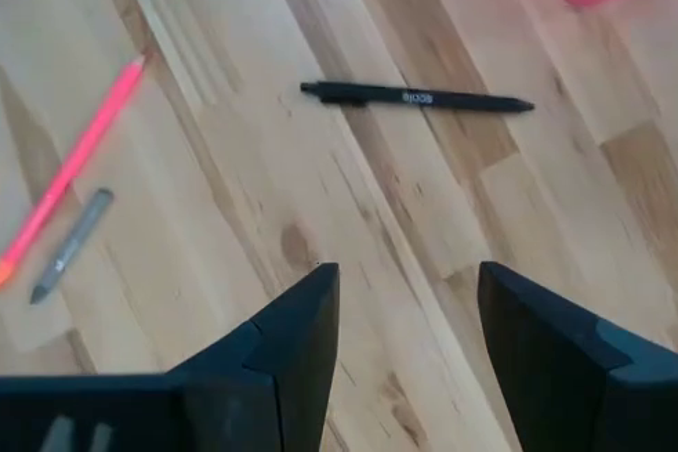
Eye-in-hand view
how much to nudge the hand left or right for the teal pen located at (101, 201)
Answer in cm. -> 18.9 centimetres to the left
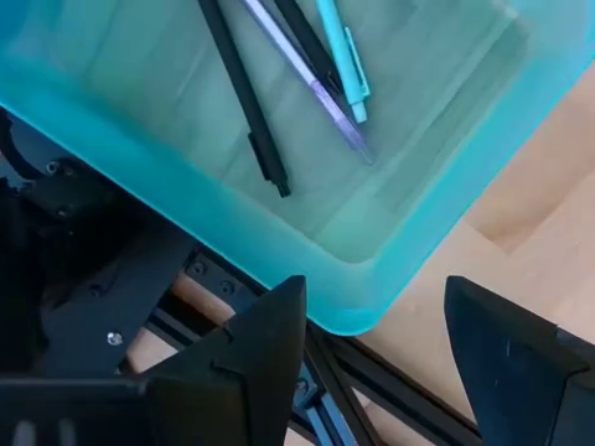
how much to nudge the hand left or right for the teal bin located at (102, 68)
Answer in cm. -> 15.8 centimetres to the left
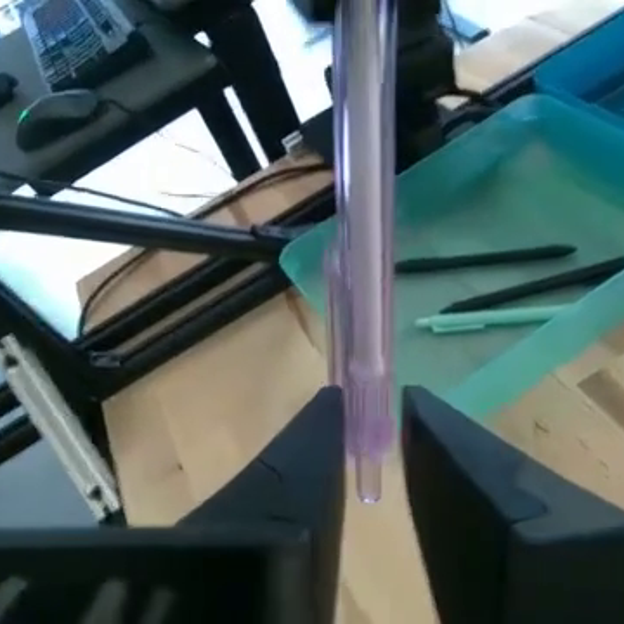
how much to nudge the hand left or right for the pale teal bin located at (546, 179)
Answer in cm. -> 18.0 centimetres to the right
